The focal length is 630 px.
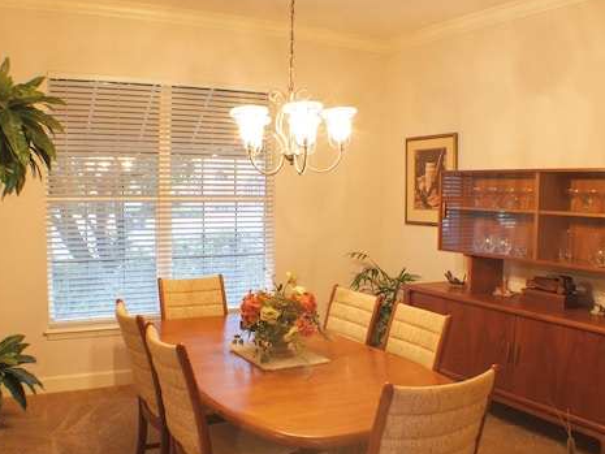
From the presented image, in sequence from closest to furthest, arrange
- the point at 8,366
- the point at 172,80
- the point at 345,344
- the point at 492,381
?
the point at 492,381, the point at 345,344, the point at 8,366, the point at 172,80

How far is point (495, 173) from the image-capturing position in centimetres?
424

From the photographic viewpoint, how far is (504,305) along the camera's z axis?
3900 mm

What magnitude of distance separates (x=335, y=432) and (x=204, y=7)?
3.60 meters

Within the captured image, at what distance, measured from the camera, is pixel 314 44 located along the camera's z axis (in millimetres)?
5356

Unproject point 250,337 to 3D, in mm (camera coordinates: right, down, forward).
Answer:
(-270, 576, 3284)

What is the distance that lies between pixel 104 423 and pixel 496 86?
3567 mm

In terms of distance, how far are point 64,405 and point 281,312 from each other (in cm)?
229

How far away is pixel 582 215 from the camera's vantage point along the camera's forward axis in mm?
3643

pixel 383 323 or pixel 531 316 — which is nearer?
pixel 531 316

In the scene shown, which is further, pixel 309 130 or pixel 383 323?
pixel 383 323

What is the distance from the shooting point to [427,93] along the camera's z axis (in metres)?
5.26

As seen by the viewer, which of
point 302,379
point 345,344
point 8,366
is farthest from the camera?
point 8,366

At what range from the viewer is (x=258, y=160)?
17.2 ft

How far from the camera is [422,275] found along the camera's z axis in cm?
531

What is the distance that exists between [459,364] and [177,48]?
3090 mm

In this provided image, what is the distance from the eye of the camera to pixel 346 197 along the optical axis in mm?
5599

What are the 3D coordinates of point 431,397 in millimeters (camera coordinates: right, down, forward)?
(390, 515, 1891)

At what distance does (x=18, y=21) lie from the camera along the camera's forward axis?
4.40 metres

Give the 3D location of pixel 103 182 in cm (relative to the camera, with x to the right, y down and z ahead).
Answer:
(-146, -32, 470)

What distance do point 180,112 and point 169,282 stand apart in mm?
1525

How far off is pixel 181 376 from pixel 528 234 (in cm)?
256

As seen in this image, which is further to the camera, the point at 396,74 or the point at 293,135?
the point at 396,74
